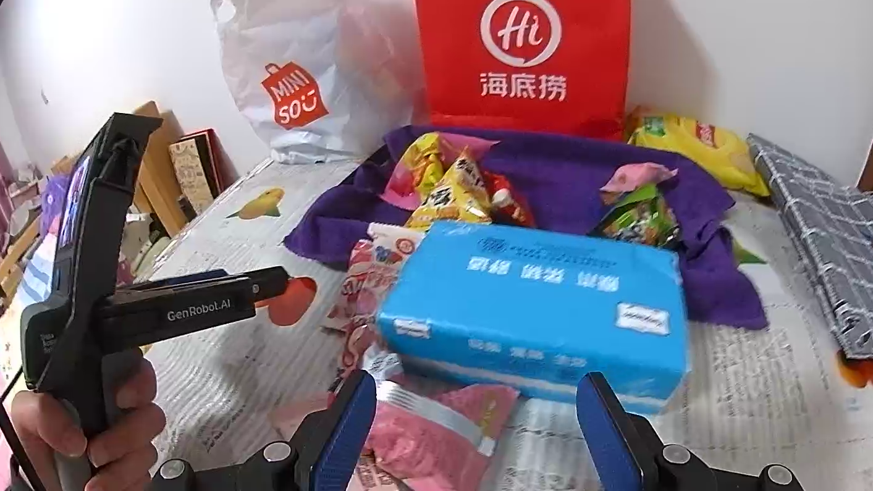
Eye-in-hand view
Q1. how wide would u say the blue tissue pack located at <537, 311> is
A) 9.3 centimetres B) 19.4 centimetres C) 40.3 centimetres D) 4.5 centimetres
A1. A

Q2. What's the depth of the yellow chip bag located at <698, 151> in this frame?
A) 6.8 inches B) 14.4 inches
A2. B

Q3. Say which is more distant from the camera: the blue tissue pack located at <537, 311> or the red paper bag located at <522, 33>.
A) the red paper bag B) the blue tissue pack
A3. A

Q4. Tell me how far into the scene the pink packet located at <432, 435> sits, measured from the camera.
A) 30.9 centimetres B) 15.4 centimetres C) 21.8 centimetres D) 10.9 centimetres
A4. B

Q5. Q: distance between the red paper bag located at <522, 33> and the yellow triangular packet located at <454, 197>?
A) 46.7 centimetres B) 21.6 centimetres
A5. B

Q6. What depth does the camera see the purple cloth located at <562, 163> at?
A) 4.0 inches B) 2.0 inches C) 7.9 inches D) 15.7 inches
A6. D

